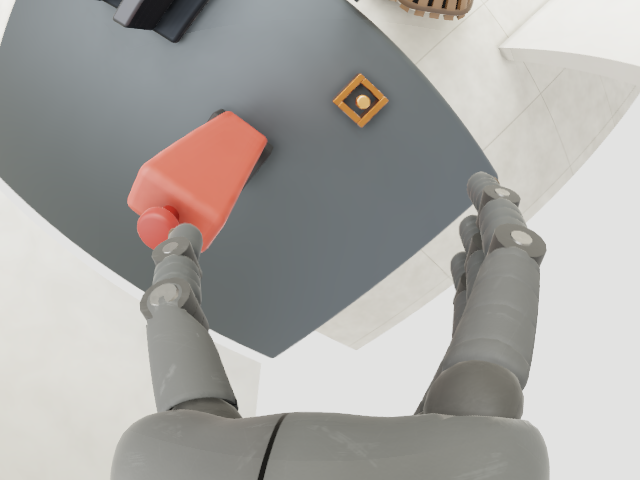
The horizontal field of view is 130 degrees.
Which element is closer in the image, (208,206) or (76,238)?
(208,206)

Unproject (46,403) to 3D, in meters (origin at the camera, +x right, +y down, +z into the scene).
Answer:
(-1.586, 0.948, 0.872)

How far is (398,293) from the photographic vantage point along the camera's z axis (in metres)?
1.88

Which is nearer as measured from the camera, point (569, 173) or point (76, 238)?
point (76, 238)

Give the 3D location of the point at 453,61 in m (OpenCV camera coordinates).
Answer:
(0.634, -0.848, 1.048)

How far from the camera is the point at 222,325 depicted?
80.1cm

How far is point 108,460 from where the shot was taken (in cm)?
94.0

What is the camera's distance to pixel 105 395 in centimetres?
121.7

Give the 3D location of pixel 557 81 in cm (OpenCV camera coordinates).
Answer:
(137.2, -91.6, 103.0)

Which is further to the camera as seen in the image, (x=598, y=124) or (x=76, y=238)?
(x=598, y=124)

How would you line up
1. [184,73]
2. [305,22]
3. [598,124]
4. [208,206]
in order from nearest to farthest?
[208,206] < [305,22] < [184,73] < [598,124]

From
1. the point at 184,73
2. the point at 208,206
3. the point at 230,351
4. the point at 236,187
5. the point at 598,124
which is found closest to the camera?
the point at 208,206

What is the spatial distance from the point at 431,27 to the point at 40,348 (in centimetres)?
279.0

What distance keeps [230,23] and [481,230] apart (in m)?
0.51

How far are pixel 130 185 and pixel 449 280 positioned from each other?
1.92 m

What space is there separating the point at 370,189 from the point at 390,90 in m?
0.20

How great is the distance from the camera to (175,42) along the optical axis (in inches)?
14.42

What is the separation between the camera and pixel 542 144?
126.1cm

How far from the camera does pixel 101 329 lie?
4.861ft

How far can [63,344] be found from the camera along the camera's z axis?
1.19 metres

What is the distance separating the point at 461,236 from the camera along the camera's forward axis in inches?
4.91

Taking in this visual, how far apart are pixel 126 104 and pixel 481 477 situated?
655mm

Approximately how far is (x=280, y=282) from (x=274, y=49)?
52.9 centimetres
